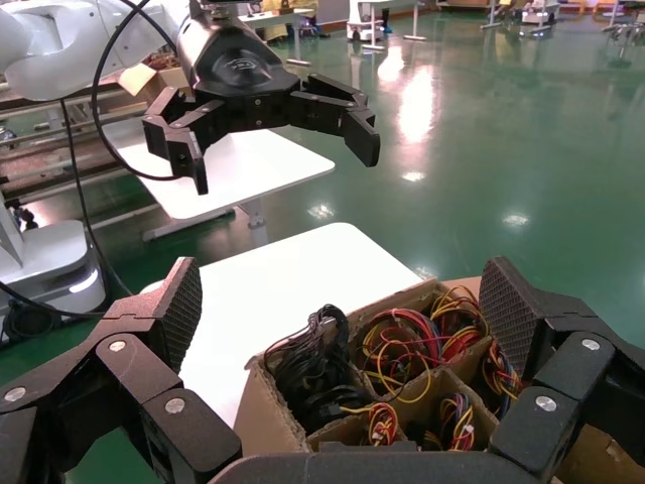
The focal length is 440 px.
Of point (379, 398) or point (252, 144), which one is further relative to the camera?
point (252, 144)

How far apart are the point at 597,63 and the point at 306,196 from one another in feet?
13.529

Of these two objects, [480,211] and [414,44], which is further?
[414,44]

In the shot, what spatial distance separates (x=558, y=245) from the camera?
2.082 metres

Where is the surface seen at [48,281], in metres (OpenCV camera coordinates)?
(-1.033, 0.150, 1.621)

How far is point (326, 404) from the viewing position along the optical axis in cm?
42.0

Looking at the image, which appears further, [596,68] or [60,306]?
[596,68]

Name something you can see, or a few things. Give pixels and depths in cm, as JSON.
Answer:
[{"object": "white tabletop", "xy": [283, 283], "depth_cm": 95.2}]

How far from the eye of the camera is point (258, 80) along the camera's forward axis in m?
0.328

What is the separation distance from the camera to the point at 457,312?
0.499 m

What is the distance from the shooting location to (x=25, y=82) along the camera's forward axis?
49.3 centimetres

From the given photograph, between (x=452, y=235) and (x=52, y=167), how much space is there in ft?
6.337

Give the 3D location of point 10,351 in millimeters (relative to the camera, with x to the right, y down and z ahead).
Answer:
(-1191, 418, 1628)

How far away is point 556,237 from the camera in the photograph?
213.5 centimetres

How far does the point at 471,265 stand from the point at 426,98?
2503 mm

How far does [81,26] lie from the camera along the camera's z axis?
478 mm

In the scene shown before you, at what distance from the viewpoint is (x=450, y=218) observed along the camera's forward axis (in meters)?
2.326

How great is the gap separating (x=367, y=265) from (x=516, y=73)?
4473mm
